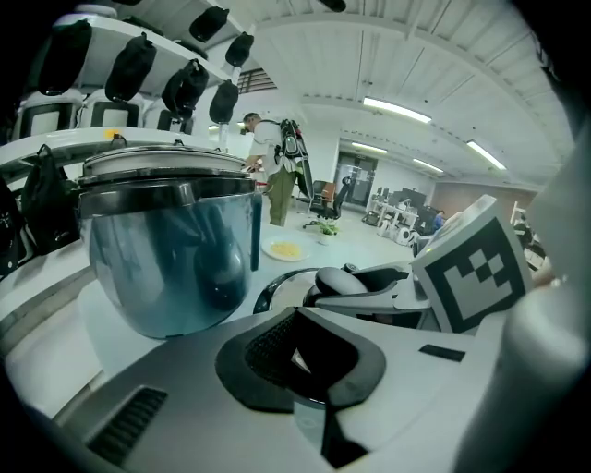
Could you estimate how far point (x=300, y=151) is from the camera, in centimetres?
=> Approximately 118.3 cm
Given point (x=352, y=203) and point (x=279, y=158), return the one farther from the camera.
=> Point (x=352, y=203)
How much distance separates the camera from point (x=216, y=175), in centimetres?
=> Approximately 10.9 cm
Compute the depth of point (x=323, y=209) in camera coordinates. Use centimetres.
=> Approximately 242.2 cm
Estimate how far from the lens point (x=325, y=126) is. Use centimetres.
=> Approximately 333.2 cm
How far apart, point to point, are point (x=398, y=321) and point (x=323, y=209), in centimetres?
=> Approximately 245.0 cm
Quick check: how far is point (x=300, y=151) from point (x=216, y=175), in centimetres?
=> Approximately 131.7 cm
Quick check: how far is point (x=352, y=203) from point (x=325, y=126), in centimetres?
=> Approximately 283.4 cm
